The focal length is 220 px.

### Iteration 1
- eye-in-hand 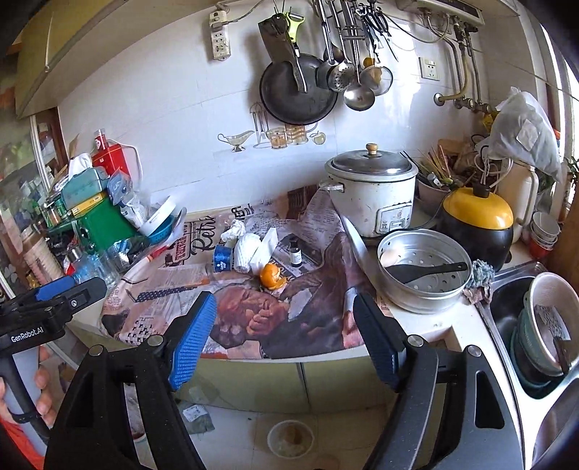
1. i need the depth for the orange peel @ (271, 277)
Roughly 48.2 centimetres.
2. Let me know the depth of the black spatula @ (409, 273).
Maybe 42.8 centimetres.
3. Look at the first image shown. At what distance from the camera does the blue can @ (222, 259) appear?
I'd estimate 54.7 centimetres.
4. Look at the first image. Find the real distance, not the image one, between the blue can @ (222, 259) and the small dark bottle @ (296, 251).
approx 18.7 centimetres

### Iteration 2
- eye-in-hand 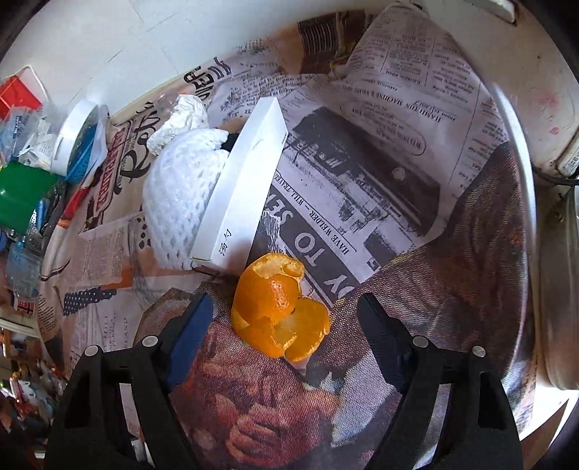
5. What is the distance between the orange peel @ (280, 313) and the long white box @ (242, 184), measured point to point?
~8.9 centimetres
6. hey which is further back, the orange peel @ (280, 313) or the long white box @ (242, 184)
The long white box is further away.
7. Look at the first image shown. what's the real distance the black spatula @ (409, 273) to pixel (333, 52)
Roughly 62.2 centimetres.
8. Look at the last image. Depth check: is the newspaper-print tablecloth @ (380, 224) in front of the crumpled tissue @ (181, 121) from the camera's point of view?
Yes.
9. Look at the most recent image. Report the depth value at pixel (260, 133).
16.1 centimetres from the camera.
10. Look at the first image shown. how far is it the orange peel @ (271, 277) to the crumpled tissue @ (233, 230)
~26.2 centimetres
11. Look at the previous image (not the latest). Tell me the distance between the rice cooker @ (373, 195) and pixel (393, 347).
I get 45.2 centimetres.
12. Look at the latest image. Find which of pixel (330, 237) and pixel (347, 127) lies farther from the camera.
I think pixel (347, 127).
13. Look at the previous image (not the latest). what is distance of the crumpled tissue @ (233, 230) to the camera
68.2 centimetres or so.
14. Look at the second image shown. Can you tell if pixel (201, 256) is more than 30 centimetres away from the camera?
No.
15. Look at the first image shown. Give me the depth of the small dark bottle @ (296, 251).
The camera is 53.0 centimetres from the small dark bottle @ (296, 251).
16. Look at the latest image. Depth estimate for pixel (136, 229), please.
Depth: 22.8 centimetres.
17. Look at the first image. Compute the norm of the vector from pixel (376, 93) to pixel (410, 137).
Looks like 22.8 centimetres.
